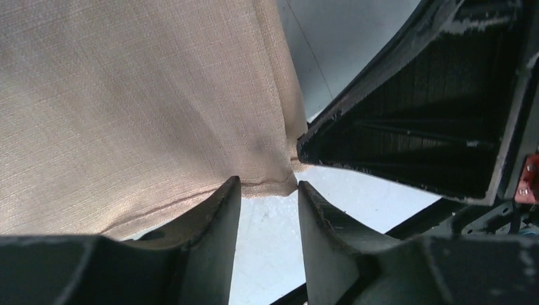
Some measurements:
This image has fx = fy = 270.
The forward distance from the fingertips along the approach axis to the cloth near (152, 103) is 2 centimetres.
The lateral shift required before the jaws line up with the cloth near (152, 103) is 6 centimetres to the left.
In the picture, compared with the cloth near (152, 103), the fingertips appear lower.
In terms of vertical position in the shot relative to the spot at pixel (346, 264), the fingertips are further up.
